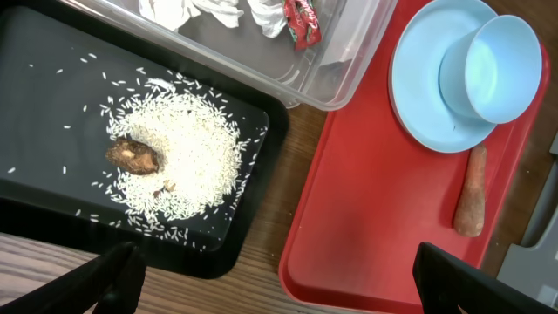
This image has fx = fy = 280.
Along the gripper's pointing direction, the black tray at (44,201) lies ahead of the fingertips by 5.6in.
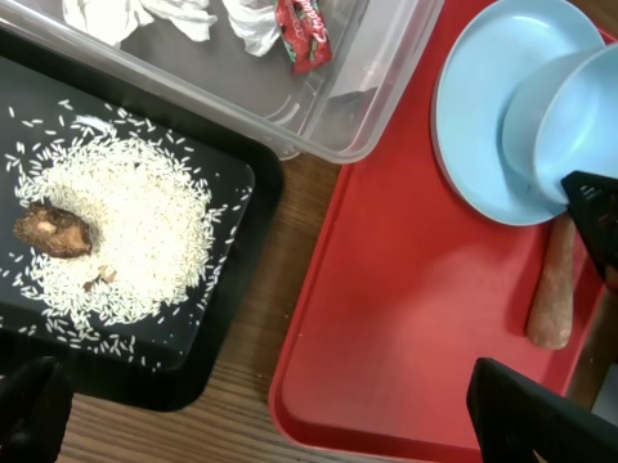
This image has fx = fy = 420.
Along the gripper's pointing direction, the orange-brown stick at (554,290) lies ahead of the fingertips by 9.5in.
